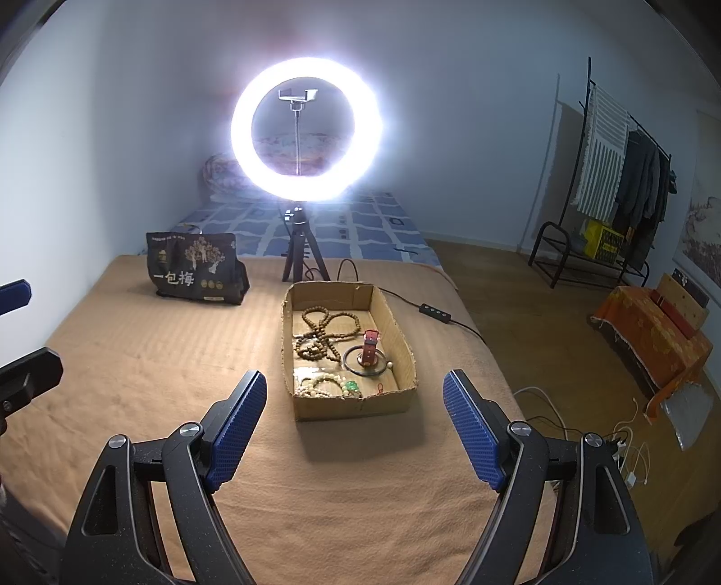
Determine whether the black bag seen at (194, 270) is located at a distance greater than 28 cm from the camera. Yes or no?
yes

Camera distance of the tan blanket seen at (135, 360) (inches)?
14.5 in or so.

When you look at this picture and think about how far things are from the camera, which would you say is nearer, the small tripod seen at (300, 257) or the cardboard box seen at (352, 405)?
the cardboard box

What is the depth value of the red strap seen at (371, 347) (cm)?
40.3 cm from the camera.

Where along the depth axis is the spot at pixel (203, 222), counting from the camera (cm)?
95.8 cm from the camera.

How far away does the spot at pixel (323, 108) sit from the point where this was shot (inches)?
Somewhere near 51.1 in.

